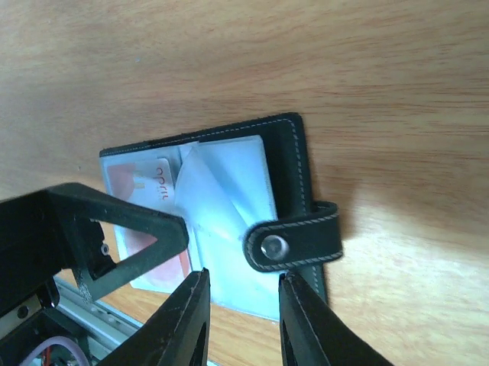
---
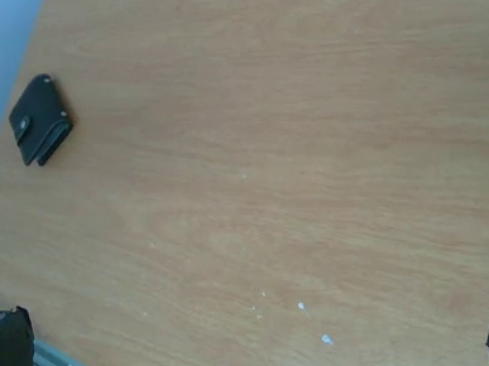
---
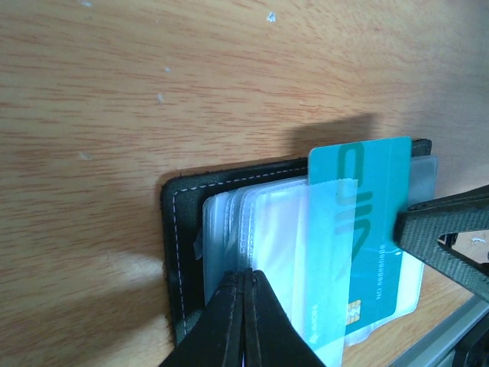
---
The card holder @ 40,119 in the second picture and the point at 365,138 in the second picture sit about 42.0 cm from each other.
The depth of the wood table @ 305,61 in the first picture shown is 12.6 cm.
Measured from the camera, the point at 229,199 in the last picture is 9.0 cm away.
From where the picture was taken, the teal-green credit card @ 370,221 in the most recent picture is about 12.2 cm away.
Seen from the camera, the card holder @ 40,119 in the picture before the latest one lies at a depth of 60.6 cm.
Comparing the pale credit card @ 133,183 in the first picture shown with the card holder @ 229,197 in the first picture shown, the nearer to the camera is the card holder.
